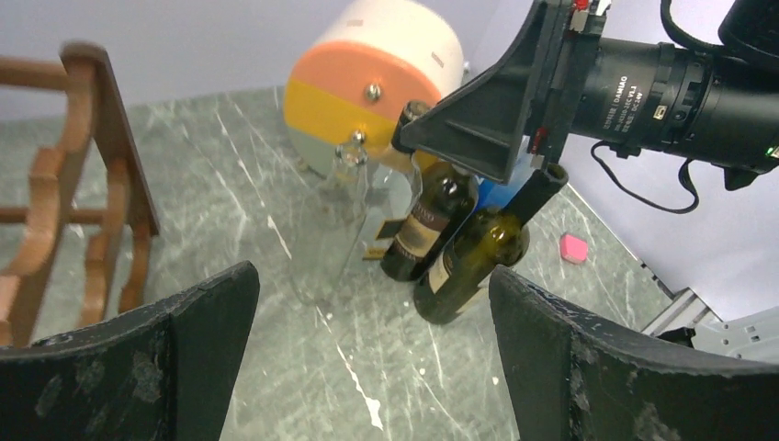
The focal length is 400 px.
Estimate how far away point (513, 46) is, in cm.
20.3
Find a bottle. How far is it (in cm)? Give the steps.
Location: (491, 243)
Edges: (468, 219), (514, 264)
Apparent size = sqrt((514 - 468)^2 + (264 - 219)^2) = 64 px
Physical size: about 6.9 cm
Depth = focal length * physical size / apparent size = 400 * 6.9 / 64 = 43.1 cm
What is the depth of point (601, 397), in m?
0.070
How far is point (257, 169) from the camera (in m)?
0.629
